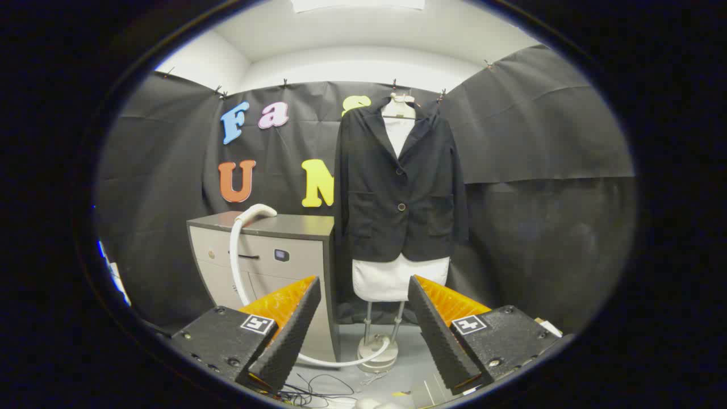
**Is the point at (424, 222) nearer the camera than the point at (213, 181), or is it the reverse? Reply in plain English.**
The point at (424, 222), it seems.

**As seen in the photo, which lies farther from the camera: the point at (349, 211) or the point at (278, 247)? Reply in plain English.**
The point at (349, 211), by depth.

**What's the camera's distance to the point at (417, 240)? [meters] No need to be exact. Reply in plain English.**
Approximately 0.58 m.

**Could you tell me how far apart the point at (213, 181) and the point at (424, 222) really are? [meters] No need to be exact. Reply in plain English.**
About 1.37 m apart.

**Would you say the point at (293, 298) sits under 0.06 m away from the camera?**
Nope

